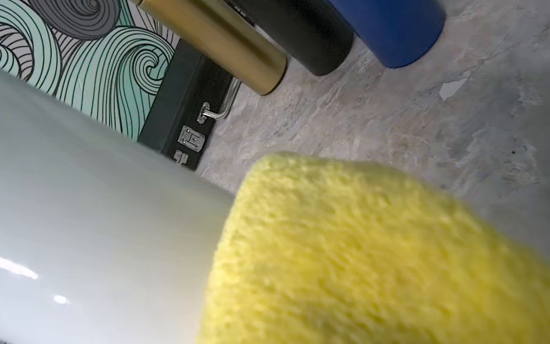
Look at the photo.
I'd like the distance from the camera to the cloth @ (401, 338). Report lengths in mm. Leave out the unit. 49
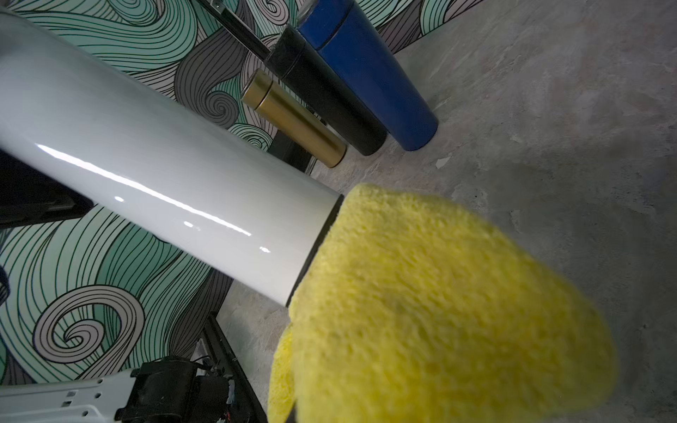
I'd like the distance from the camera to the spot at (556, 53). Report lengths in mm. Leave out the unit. 275
